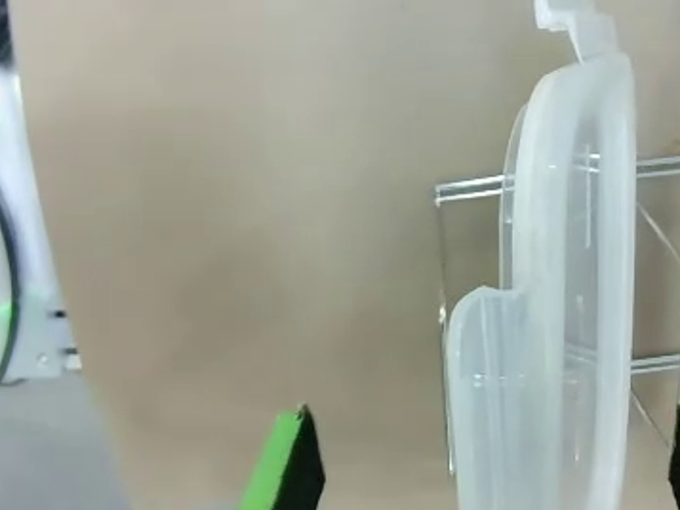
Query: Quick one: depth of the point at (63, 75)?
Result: 289 mm.
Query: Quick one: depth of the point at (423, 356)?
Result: 303 mm.
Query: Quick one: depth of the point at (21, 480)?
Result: 1578 mm.
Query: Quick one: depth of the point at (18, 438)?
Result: 1532 mm.
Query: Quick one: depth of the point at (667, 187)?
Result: 262 mm.
